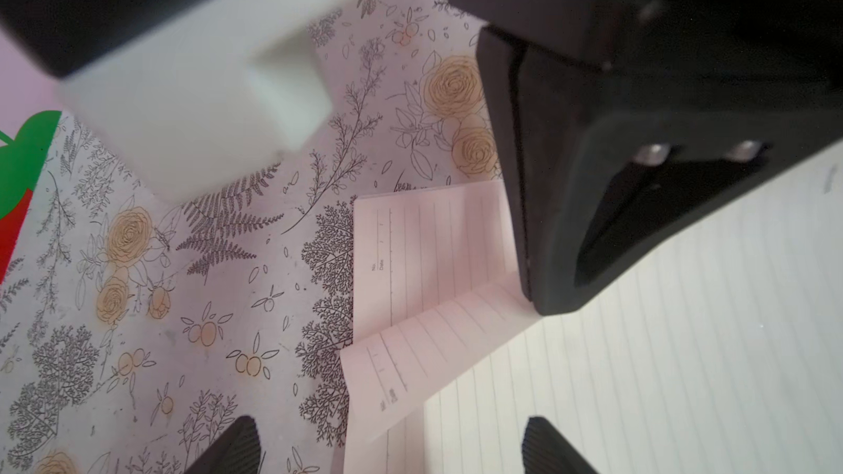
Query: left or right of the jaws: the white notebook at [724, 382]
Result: right
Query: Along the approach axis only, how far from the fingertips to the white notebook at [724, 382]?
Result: 3.4 cm
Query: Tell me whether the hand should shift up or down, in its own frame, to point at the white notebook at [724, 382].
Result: down
